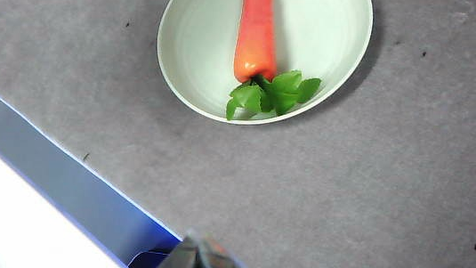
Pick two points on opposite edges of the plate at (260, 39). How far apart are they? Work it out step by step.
Real size ≈ 19.6 cm
Edges: (157, 39), (368, 39)
Size in the image = 368 - 157 = 211 px
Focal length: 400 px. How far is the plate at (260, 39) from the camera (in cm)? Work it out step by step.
Depth = focal length × real size / size in the image = 400 × 19.6 / 211 = 37.2 cm
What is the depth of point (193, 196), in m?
0.370
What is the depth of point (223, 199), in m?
0.361
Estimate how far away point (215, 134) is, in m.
0.383
